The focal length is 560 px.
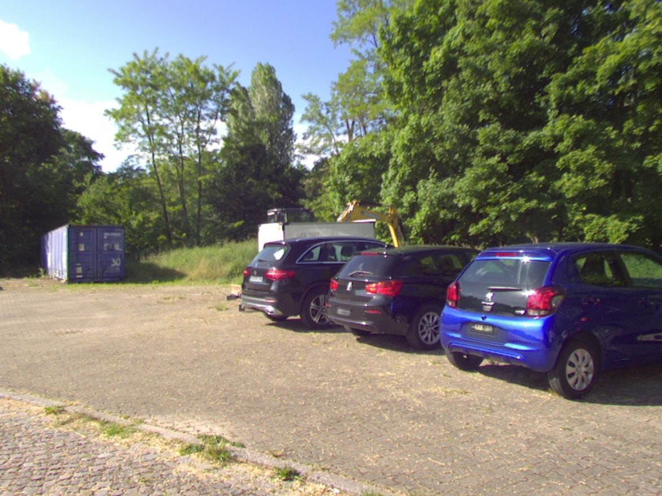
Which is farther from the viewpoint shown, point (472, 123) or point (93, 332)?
point (472, 123)

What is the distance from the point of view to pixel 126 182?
128ft

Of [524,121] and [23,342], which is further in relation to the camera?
[524,121]

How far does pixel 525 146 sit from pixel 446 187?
3.66m

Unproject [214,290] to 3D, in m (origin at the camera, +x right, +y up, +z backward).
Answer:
(-4.56, -1.60, -21.55)

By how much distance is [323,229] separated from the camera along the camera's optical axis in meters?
13.3

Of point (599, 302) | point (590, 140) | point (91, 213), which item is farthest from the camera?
point (91, 213)

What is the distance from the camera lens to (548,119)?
22.5 m

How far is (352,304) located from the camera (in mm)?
8106

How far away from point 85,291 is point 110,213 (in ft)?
101

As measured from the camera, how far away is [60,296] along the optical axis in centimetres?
1947

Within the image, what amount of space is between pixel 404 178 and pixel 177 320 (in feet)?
53.1

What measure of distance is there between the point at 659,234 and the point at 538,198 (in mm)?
6063

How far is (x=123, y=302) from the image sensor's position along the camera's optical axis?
17266 mm

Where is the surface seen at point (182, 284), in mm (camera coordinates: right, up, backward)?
(-6507, -1558, -24145)

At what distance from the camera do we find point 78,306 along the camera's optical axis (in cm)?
1611

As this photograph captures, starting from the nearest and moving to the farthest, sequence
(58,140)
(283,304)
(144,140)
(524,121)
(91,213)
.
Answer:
(283,304) < (524,121) < (58,140) < (144,140) < (91,213)

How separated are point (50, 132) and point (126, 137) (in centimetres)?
504

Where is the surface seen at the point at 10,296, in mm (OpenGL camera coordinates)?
(-11609, -1725, -19420)

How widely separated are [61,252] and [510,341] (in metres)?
24.5

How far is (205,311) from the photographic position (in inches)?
548

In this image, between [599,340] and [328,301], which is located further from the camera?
[328,301]

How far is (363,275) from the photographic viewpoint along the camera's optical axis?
804 cm
